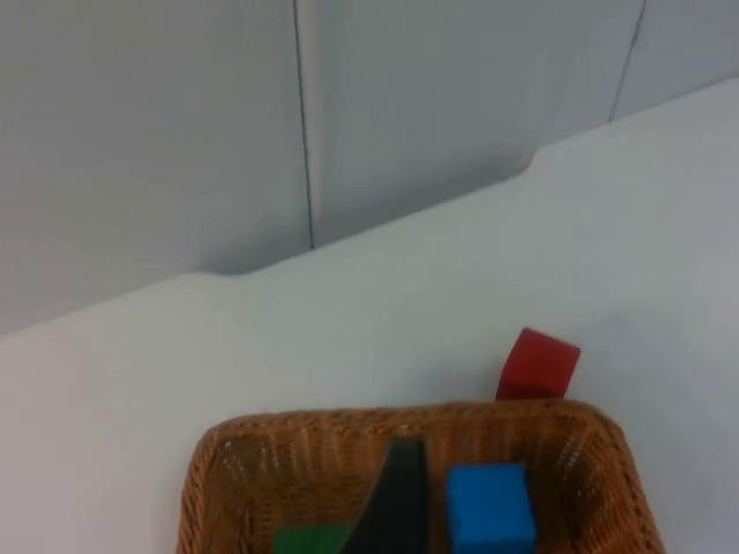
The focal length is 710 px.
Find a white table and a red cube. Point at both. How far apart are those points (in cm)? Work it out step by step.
White table: at (348, 335), depth: about 62.6 cm
Red cube: at (539, 365), depth: about 54.6 cm
Difference across the image: about 15.2 cm
Depth difference = 62.6 - 54.6 = 8.0 cm
Distance = sqrt(difference across the image^2 + depth difference^2) = sqrt(15.2^2 + 8.0^2) = 17.2 cm
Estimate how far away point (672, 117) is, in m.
0.88
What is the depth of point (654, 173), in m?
0.80
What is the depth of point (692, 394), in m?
0.59
